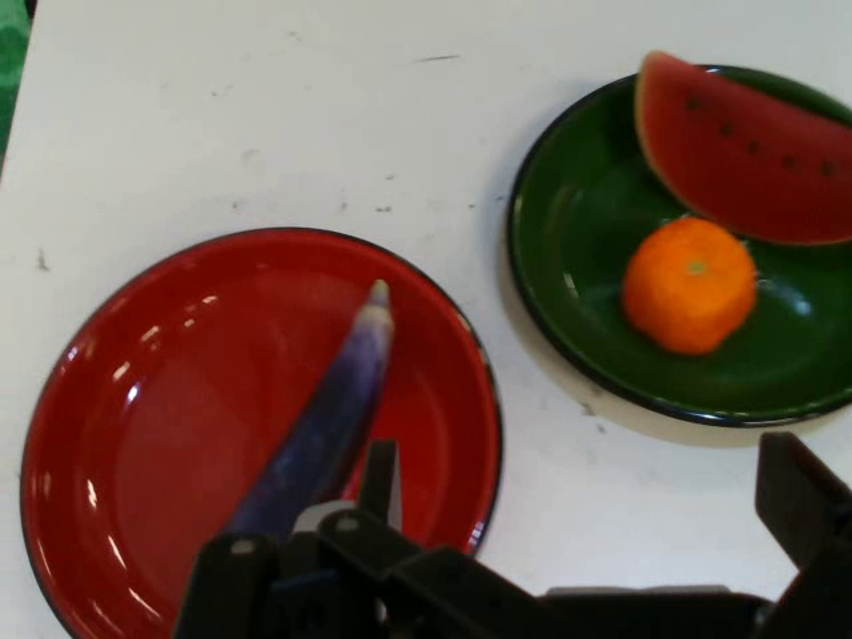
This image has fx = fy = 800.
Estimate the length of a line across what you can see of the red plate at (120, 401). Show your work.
Actual span ≈ 24.2 cm
Opposite edges: (20, 487), (485, 355)
Apparent span = sqrt((485 - 20)^2 + (487 - 355)^2) = 483 px
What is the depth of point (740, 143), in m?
0.417
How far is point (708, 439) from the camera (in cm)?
41.5
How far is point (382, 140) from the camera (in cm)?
52.2
